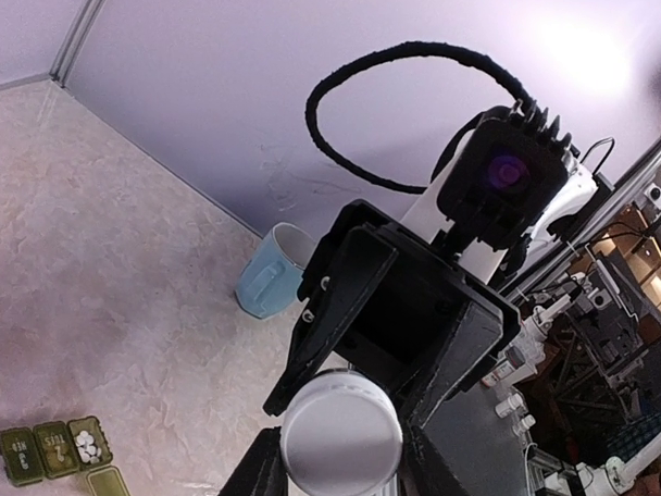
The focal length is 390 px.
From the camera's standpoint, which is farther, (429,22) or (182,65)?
(182,65)

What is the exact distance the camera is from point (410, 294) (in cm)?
16.4

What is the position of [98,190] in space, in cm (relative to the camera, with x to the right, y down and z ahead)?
(-31.3, -7.8, 45.1)

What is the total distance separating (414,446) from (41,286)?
379 mm

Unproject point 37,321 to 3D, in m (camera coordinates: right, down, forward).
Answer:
(-0.270, 0.066, 0.278)

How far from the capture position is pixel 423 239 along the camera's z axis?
7.04 inches

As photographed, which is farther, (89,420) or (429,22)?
(429,22)

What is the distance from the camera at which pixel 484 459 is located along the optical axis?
0.58 metres

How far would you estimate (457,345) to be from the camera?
0.13m

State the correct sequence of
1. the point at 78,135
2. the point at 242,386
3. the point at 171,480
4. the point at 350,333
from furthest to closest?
the point at 78,135 > the point at 242,386 > the point at 171,480 > the point at 350,333

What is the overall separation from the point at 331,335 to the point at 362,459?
50 mm

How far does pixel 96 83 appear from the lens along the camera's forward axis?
1.983 feet

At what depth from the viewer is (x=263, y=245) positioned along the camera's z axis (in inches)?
17.88

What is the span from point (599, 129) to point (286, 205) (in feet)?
2.03

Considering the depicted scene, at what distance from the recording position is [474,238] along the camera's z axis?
0.495 ft

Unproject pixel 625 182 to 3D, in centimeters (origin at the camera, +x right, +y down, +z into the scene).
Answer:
(59.6, -13.6, 61.0)

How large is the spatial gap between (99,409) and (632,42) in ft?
3.11

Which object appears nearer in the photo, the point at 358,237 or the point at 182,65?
the point at 358,237

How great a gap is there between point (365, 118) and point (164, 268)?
0.40 meters

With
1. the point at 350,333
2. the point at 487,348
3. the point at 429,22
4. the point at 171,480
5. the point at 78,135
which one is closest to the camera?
the point at 487,348

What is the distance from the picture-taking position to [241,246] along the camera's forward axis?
594 millimetres

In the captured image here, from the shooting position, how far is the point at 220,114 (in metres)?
0.63

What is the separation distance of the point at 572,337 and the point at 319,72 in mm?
4094
